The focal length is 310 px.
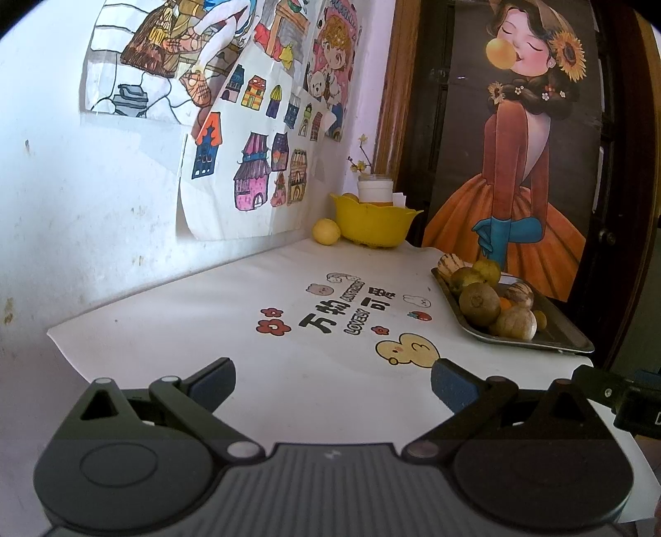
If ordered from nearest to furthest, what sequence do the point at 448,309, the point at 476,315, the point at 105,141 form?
the point at 105,141
the point at 476,315
the point at 448,309

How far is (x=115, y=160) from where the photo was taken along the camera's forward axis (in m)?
0.202

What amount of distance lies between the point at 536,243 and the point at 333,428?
1.019 metres

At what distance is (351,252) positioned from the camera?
0.614 m

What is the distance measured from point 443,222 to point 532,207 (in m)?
0.326

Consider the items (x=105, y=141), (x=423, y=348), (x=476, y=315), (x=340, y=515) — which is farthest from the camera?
(x=476, y=315)

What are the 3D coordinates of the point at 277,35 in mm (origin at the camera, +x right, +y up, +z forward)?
(-82, 366, 329)

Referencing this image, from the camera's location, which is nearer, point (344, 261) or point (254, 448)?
point (254, 448)

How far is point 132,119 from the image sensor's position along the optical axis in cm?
20.1

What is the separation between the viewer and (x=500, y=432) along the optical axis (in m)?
0.061

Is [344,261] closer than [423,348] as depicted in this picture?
No

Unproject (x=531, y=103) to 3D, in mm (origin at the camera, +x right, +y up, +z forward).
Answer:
(680, 626, 740)

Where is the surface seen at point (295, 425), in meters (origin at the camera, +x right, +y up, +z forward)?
(-0.022, -0.081, 0.166)

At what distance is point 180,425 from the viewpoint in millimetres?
67

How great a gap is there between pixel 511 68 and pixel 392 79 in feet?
1.632

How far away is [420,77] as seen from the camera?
0.846 metres

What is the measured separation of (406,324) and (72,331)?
326 mm

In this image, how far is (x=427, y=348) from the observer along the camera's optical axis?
0.282 m

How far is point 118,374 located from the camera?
0.162 meters

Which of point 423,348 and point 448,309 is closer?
point 423,348

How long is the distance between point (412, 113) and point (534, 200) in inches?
20.02

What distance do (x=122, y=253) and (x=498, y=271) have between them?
0.547 meters

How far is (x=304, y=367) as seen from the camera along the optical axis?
225 mm
